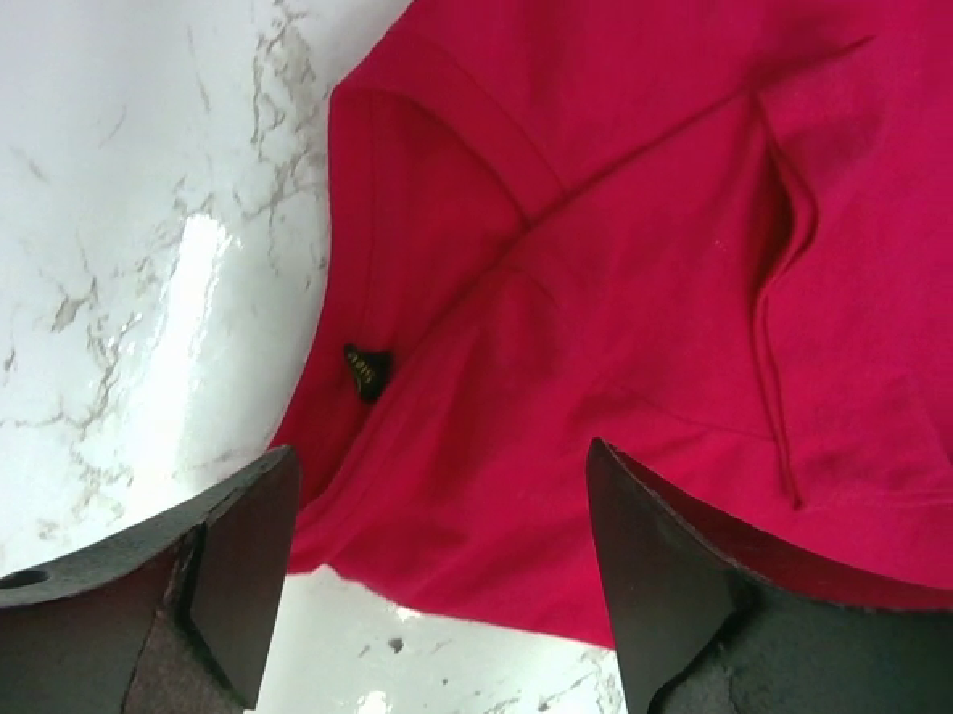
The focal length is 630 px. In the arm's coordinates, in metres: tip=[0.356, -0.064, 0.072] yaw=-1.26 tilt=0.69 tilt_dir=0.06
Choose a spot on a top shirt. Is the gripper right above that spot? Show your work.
Top shirt: at (643, 224)
Where the gripper would land: (408, 408)
Offset right in the image ≈ 0.078 m
Offset up in the image ≈ 0.057 m
Image right, in the arm's axes = (cos(yaw), sin(yaw)) = (cos(-1.26), sin(-1.26)) = (0.306, -0.952)
Image up, in the arm's axes = (-sin(yaw), cos(yaw)) = (0.952, 0.306)
Move = offset right · image right + offset up · image up = 0.078 · (0.306, -0.952) + 0.057 · (0.952, 0.306) = (0.078, -0.057) m
Target = tip + move = (0.356, -0.064) + (0.078, -0.057) = (0.434, -0.121) m
Distance to move = √(0.078² + (-0.057)²) = 0.097 m
Lined up (within 0.02 m)? 0.097 ≥ 0.02, so no
